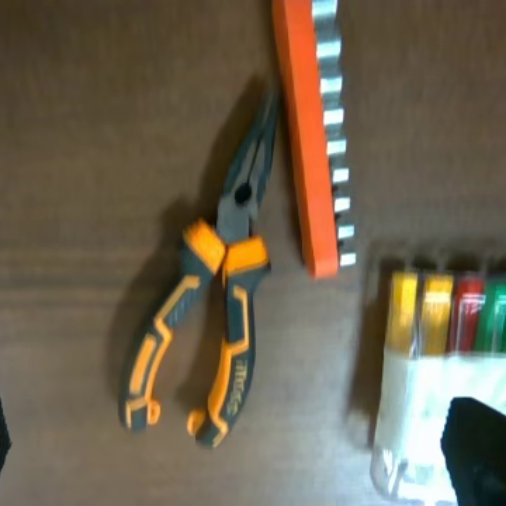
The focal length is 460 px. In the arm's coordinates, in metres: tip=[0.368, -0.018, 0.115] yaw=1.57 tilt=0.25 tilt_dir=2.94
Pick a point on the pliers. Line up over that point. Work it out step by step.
Pliers: pixel (225, 246)
Where the gripper would land: (208, 286)
Offset right in the image ≈ 0.007 m
Offset up in the image ≈ 0.018 m
Image right, in the arm's axes = (cos(yaw), sin(yaw)) = (cos(1.57), sin(1.57)) = (0.001, 1.000)
Image up, in the arm's axes = (-sin(yaw), cos(yaw)) = (-1.000, 0.001)
Move = offset right × image right + offset up × image up = 0.007 × (0.001, 1.000) + 0.018 × (-1.000, 0.001) = (-0.018, 0.007) m
Target = tip + move = (0.368, -0.018) + (-0.018, 0.007) = (0.350, -0.011) m
Distance to move = √((-0.018)² + 0.007²) = 0.019 m
Lined up already (within 0.02 m)? 0.019 < 0.02, so yes
